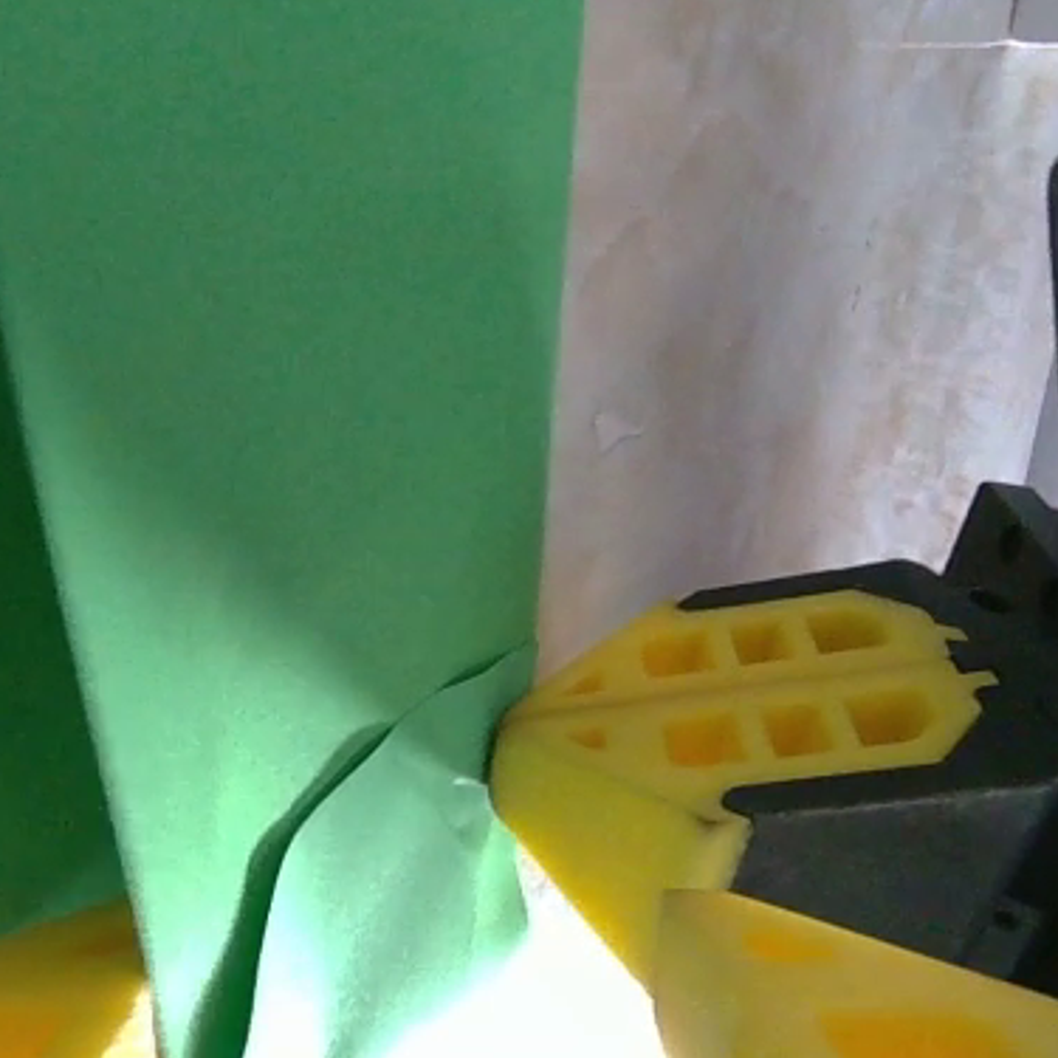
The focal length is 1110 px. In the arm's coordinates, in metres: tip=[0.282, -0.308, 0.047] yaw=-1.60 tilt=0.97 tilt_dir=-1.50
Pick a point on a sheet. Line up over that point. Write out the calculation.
Sheet: at (280, 275)
Spot straight below the gripper: (210, 829)
Gap right in the image ≈ 0.017 m
Gap up in the image ≈ 0.051 m
Image right, in the arm's axes = (cos(yaw), sin(yaw)) = (cos(-1.60), sin(-1.60)) = (-0.029, -1.000)
Image up, in the arm's axes = (-sin(yaw), cos(yaw)) = (1.000, -0.029)
Move = gap right * image right + gap up * image up = 0.017 * (-0.029, -1.000) + 0.051 * (1.000, -0.029) = (0.051, -0.018) m
New position = tip + move = (0.282, -0.308) + (0.051, -0.018) = (0.333, -0.326) m
Distance to move = sqrt(0.051^2 + (-0.018)^2) = 0.054 m
Lined up already (within 0.02 m)? 0.054 >= 0.02, so no
